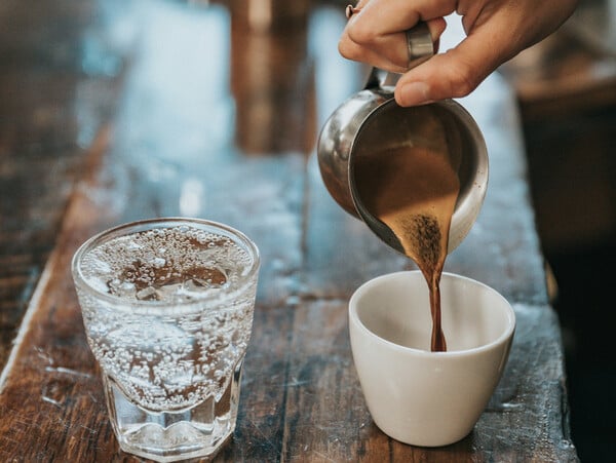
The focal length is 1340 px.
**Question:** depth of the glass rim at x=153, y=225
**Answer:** 61.7 centimeters.

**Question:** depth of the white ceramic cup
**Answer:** 57.5 centimeters.

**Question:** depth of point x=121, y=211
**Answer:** 83.1 centimeters.

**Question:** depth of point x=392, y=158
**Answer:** 64.8 centimeters.

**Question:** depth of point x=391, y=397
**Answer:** 58.7 centimeters.

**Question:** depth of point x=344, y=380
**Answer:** 64.4 centimeters.

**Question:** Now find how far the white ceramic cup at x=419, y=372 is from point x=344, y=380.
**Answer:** 7.6 centimeters.

